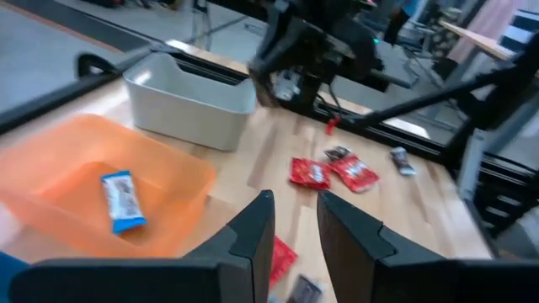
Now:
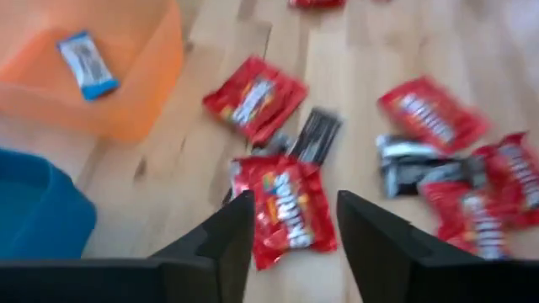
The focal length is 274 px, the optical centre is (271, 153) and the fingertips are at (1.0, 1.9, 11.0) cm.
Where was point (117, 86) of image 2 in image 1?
[145, 225]
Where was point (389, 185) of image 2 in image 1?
out of view
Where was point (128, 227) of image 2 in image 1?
out of view
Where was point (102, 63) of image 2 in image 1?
[136, 200]
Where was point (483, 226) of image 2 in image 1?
out of view
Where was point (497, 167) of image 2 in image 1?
out of view
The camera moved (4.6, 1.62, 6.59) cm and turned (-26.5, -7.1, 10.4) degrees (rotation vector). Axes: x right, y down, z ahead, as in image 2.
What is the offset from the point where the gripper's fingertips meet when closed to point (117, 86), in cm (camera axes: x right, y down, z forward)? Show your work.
Match in image 1: (145, 225)
Lens distortion: small
Corrected for the turn = (145, 225) rotated by (26.5, 7.1, -10.4) degrees = (190, 113)
Shift in x = 190 − 117 = 73 px
Pixels from centre = 190 − 271 = -81 px
Depth = (focal length × move right − pixels from centre × move ahead) ÷ shift = (274 × 4.6 − (-81) × 6.59) ÷ 73 = (1260.4 − (-533.79)) ÷ 73 = 1794.19 ÷ 73 = 24.6 cm
Right of the camera ≈ -14.1 cm
Down from the camera ≈ -6.1 cm
Offset = (right, down, depth) − fingertips = (-14.1, -6.1, 24.6) − (1.0, 1.9, 11.0) = (-15.1, -8.0, 13.6) cm
Would the fingertips close on that exact spot? no
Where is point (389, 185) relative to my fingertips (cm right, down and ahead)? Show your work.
Match in image 1: out of view, so can't triangulate
Estimated depth ≈ 22.4 cm
Right of the camera = (x − centre x) × depth ÷ focal length = (389 − 271) × 22.4 ÷ 274 = 9.6 cm
Down from the camera = (y − centre y) × depth ÷ focal length = (185 − 153) × 22.4 ÷ 274 = 2.6 cm
Offset = (right, down, depth) − fingertips = (9.6, 2.6, 22.4) − (1.0, 1.9, 11.0) = (8.6, 0.7, 11.4) cm
Would the fingertips close on that exact spot? no
